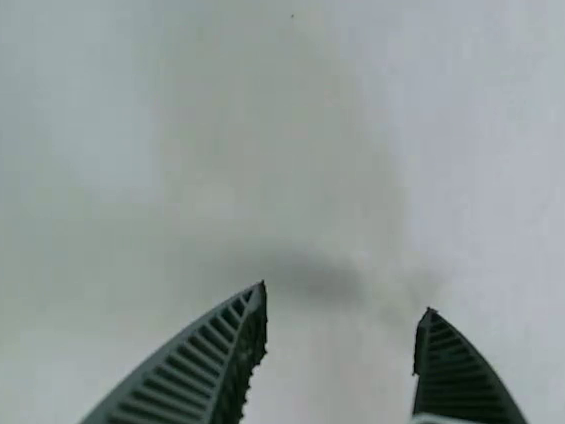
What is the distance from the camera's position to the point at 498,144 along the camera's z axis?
13.4cm

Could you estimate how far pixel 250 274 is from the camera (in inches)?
5.82

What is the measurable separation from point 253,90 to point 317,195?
0.038 metres

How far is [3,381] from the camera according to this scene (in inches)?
6.53

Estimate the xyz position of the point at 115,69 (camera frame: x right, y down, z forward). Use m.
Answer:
(-0.052, -0.045, 0.143)

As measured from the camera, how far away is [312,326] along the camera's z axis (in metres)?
0.147

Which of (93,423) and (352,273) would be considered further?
(352,273)

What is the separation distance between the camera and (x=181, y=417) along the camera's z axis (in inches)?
3.26

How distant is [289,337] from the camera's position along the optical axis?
5.83 inches

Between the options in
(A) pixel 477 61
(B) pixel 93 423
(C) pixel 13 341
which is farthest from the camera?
(C) pixel 13 341

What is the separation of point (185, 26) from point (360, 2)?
52 millimetres

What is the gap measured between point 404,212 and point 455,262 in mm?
22

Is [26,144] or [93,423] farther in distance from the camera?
[26,144]

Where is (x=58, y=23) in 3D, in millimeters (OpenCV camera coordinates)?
(-70, -59, 143)

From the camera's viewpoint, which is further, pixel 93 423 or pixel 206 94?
pixel 206 94

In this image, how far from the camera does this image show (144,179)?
0.486ft

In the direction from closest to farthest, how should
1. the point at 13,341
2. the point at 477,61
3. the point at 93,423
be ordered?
the point at 93,423 → the point at 477,61 → the point at 13,341

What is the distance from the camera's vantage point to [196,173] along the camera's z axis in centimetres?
14.6

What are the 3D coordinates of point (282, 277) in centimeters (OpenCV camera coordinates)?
(0.0, 2.1, 14.6)

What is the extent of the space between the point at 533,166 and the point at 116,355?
14.7 cm

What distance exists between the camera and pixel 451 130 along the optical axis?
0.442 feet

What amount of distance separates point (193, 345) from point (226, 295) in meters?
0.050

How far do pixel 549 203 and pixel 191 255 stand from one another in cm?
11.0
